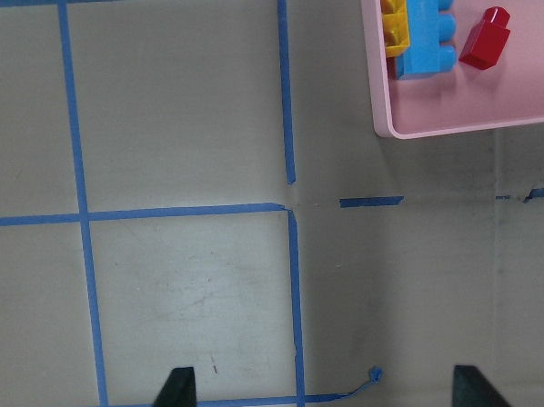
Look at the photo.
the red block at <488, 36> forward distance from tips along the tool axis: 30.5 centimetres
claw alignment to the red block at <488, 36>: Right: 18.7 centimetres, up: 21.5 centimetres
sideways offset of the blue block at <431, 27> from fingertips: Right: 12.7 centimetres
the blue block at <431, 27> observed depth: 43.2 centimetres
